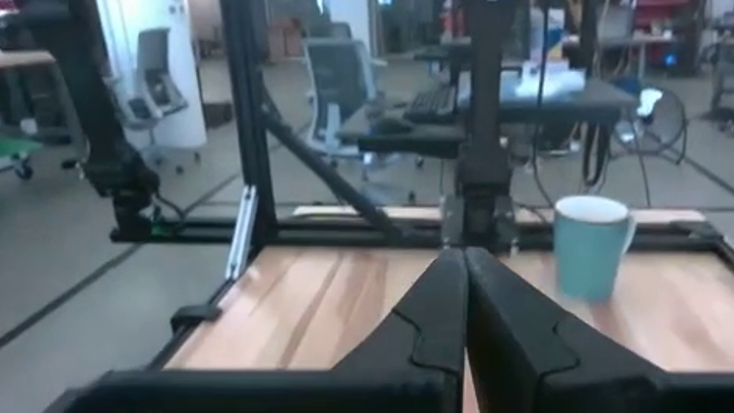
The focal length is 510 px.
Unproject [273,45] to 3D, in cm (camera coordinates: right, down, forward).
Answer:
(-80.3, -139.9, 443.6)

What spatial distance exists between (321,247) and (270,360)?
28.6 centimetres

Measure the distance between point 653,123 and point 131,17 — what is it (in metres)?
4.11

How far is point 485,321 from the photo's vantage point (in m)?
0.08

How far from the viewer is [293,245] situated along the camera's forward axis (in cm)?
87.4

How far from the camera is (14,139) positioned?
385.0 cm

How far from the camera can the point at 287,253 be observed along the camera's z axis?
85.0 centimetres

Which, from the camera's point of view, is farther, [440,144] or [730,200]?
[730,200]

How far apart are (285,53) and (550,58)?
3.44 meters

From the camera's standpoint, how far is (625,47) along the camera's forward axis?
454.2 centimetres

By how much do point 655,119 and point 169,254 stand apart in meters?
3.62

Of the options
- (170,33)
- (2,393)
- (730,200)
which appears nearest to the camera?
(2,393)

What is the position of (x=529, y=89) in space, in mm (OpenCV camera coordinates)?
(409, -295, 1234)

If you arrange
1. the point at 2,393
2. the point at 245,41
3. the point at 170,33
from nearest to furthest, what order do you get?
1. the point at 245,41
2. the point at 2,393
3. the point at 170,33

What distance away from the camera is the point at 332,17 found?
14.492 ft

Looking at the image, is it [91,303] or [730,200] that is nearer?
[91,303]

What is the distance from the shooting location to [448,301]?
0.08 metres

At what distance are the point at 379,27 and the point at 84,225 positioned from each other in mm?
2745

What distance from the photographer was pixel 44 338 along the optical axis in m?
2.13

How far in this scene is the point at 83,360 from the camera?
1.98 meters

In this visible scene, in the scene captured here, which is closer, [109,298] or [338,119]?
[109,298]

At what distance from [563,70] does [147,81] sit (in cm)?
325.2

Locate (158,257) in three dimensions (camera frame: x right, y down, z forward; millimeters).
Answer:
(-1072, 262, 2747)
